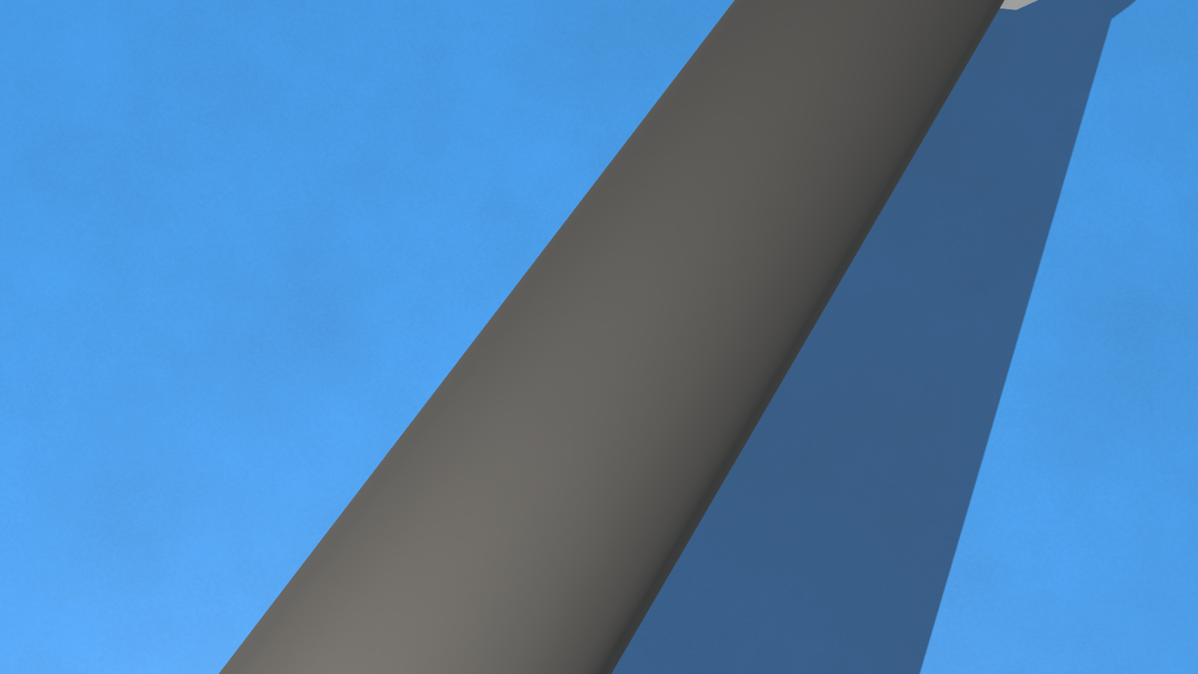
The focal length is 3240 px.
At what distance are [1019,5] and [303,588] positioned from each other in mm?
338

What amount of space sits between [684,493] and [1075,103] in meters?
0.361

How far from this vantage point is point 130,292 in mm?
764

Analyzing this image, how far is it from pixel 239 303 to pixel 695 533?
121 millimetres

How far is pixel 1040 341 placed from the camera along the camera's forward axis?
762 millimetres

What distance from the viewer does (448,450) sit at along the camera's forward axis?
16.95 inches

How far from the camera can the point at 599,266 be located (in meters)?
0.475

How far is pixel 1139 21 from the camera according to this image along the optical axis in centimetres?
79.6

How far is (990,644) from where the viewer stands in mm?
731

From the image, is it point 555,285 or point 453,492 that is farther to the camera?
point 555,285

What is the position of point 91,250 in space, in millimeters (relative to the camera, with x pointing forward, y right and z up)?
(768, -120, 21)

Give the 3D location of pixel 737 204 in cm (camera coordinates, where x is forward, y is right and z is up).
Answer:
(49.7, 2.1, 2.0)

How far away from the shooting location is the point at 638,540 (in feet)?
1.429

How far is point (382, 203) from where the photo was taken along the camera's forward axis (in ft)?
2.539

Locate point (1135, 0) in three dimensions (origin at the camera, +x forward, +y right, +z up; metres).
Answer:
(0.799, 0.132, 0.083)

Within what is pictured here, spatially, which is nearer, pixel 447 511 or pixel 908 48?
pixel 447 511

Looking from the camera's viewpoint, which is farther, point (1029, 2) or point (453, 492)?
point (1029, 2)

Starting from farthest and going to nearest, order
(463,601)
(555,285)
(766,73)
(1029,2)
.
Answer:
(1029,2) → (766,73) → (555,285) → (463,601)

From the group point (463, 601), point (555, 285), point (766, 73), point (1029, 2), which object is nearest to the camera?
point (463, 601)

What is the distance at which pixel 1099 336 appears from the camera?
2.501 feet

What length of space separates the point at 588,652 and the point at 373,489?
0.122 ft

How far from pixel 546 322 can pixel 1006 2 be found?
0.859 feet

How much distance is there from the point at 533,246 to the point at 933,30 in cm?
21.1
